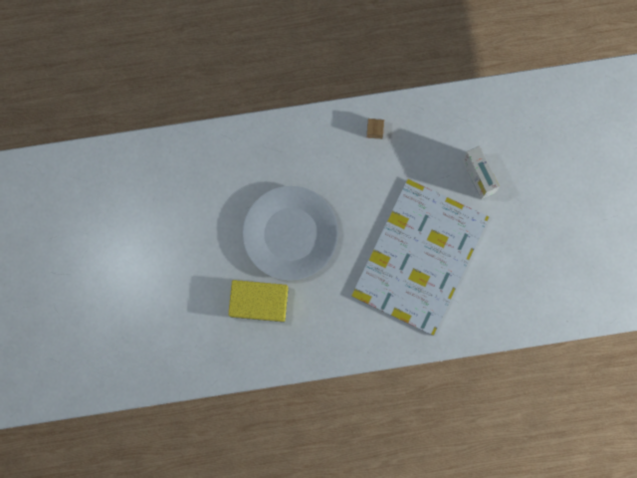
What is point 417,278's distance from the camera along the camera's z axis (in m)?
1.888

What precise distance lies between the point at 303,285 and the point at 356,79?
89.5 centimetres

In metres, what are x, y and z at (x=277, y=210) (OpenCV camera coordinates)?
(-0.077, -0.053, 1.917)

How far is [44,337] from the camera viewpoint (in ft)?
6.210

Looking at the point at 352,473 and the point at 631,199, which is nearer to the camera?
the point at 631,199

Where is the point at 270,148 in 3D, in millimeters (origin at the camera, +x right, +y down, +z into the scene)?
(-91, -169, 1940)

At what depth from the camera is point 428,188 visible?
191.4cm

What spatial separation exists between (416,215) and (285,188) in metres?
0.248

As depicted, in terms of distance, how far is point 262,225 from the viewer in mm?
1911

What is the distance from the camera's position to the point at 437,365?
2523 millimetres

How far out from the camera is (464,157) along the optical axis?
190.1cm

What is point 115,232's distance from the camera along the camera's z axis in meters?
1.920

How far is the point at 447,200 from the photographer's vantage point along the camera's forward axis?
1.910 meters

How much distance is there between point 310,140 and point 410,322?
0.388m

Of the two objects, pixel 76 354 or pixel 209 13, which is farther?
pixel 209 13

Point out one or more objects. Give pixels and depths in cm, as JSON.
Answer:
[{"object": "sponge", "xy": [258, 301], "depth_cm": 186.5}, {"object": "plate", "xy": [290, 233], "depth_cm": 191.1}]

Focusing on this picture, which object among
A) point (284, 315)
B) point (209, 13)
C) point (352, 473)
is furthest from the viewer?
point (209, 13)

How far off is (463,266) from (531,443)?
78.7 cm
